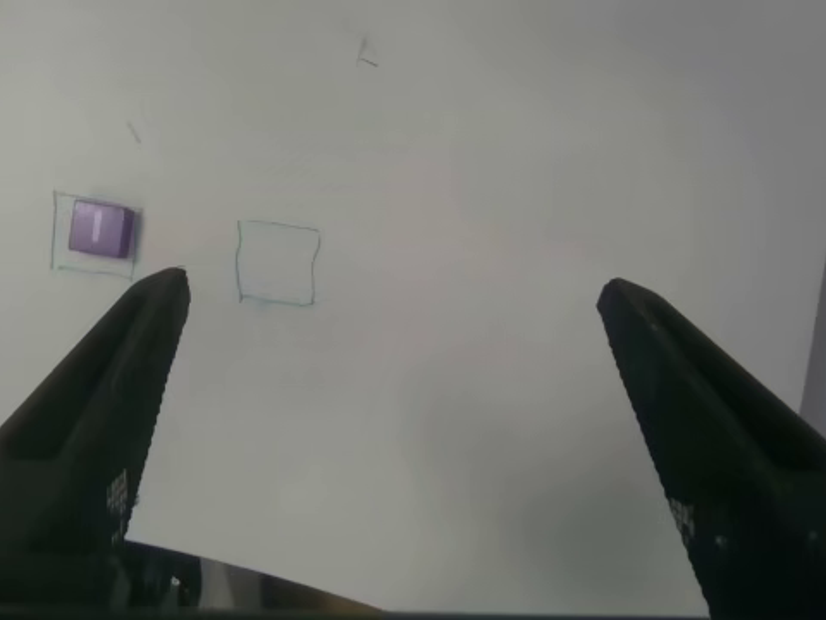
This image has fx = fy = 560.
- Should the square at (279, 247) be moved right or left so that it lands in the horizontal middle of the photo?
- Right
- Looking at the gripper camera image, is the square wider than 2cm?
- Yes
